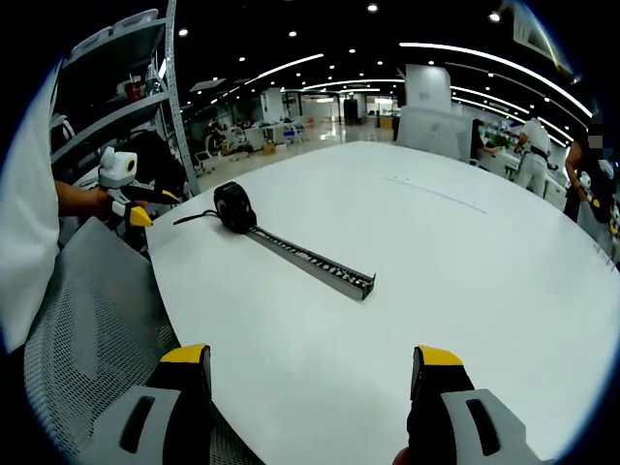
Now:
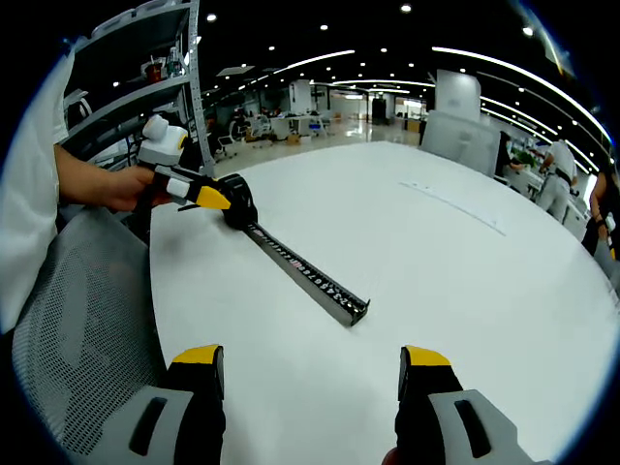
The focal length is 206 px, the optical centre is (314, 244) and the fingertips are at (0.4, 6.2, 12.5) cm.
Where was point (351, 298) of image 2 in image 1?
[359, 276]
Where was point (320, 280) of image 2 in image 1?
[327, 265]
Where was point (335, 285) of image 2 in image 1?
[342, 267]
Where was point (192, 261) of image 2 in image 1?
[200, 266]
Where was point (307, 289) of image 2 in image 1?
[316, 275]
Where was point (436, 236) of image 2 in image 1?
[424, 220]
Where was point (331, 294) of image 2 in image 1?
[340, 275]
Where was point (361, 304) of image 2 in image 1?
[368, 279]
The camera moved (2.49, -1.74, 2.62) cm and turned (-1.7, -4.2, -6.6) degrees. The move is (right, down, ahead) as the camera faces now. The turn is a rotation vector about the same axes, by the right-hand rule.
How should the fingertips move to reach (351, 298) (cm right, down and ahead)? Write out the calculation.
In image 1: (359, 276)
Lens distortion: small
Without the rotation = (359, 276) rotated by (1.7, 4.2, 6.6) degrees = (371, 276)
Parallax in y = 276 - 298 = -22 px
Pixels from centre = 276 - 244 = 32 px
Depth = (focal length × move down - pixels from centre × move ahead) / parallax = (206 × (-1.74) - 32 × 2.62) / (-22) = (-358.44 - 83.84) / (-22) = -442.28 / (-22) = 20.1 cm
Right of the camera ≈ 3.8 cm
Down from the camera ≈ 5.5 cm
From the fingertips = (right, down, depth) - fingertips = (3.8, 5.5, 20.1) - (0.4, 6.2, 12.5) = (3.4, -0.7, 7.6) cm
Would closing now pinch that exact spot? no
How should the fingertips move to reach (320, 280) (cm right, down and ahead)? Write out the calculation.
In image 1: (327, 265)
Lens distortion: small
Without the rotation = (327, 265) rotated by (1.7, 4.2, 6.6) degrees = (340, 261)
Parallax in x = 340 - 320 = 20 px
Pixels from centre = 340 - 314 = 26 px
Depth = (focal length × move right - pixels from centre × move ahead) / parallax = (206 × 2.49 - 26 × 2.62) / 20 = (512.94 - 68.12) / 20 = 444.82 / 20 = 22.2 cm
Right of the camera = (x - centre x) × depth / focal length = (320 - 314) × 22.2 / 206 = 0.6 cm
Down from the camera = (y - centre y) × depth / focal length = (280 - 244) × 22.2 / 206 = 3.9 cm
From the fingertips = (right, down, depth) - fingertips = (0.6, 3.9, 22.2) - (0.4, 6.2, 12.5) = (0.2, -2.3, 9.7) cm
Would closing now pinch that exact spot? no
